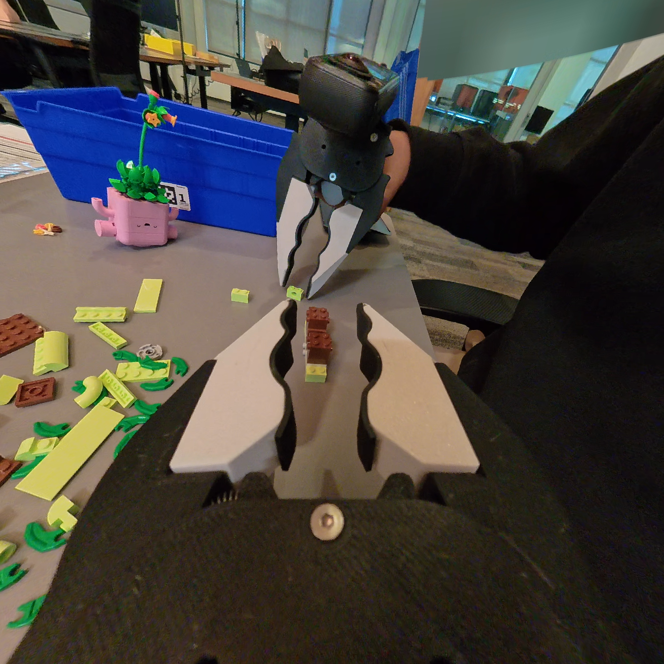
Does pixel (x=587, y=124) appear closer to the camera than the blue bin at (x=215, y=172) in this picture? yes
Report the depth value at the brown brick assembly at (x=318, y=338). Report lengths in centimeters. 21.4 cm
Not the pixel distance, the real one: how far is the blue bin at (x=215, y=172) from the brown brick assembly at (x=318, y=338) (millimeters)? 257 mm
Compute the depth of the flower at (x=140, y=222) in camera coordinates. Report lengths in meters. 0.286 m
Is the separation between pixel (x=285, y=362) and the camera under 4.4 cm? no
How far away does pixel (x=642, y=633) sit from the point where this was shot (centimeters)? 11.9 cm
